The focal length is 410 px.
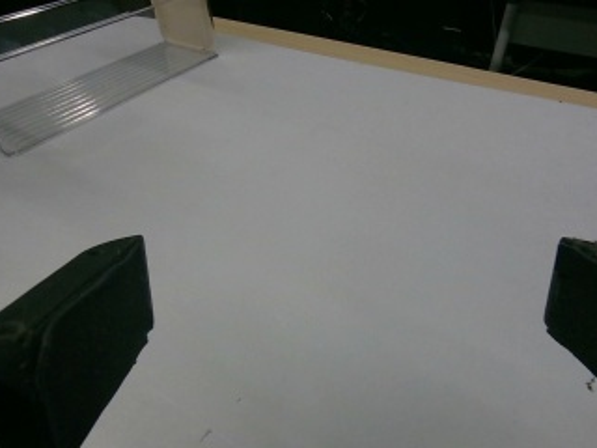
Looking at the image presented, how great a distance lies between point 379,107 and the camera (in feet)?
1.216

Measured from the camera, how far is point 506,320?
20.6 cm

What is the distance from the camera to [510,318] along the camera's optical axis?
0.677 ft

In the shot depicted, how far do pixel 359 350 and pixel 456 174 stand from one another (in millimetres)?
162

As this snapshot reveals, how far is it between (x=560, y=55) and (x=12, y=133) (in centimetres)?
199.6

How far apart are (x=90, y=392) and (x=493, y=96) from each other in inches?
15.93

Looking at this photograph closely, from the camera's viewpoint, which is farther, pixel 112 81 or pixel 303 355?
pixel 112 81

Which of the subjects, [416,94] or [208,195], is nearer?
[208,195]

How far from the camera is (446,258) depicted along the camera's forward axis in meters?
0.238

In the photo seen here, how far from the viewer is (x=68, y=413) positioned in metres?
0.061

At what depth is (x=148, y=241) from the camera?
26.1cm

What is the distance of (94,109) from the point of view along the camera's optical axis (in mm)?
392

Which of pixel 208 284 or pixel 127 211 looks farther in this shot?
pixel 127 211

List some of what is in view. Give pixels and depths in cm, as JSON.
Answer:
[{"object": "phone", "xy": [181, 21], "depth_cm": 46.1}, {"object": "tray", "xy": [75, 84], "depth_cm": 38.6}]

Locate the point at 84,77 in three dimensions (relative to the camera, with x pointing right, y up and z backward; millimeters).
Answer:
(-204, 140, -392)

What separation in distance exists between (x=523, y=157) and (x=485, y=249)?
0.109m

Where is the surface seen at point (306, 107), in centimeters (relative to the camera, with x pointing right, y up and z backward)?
(0.8, 10.9, -37.7)

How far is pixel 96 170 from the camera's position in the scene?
321mm
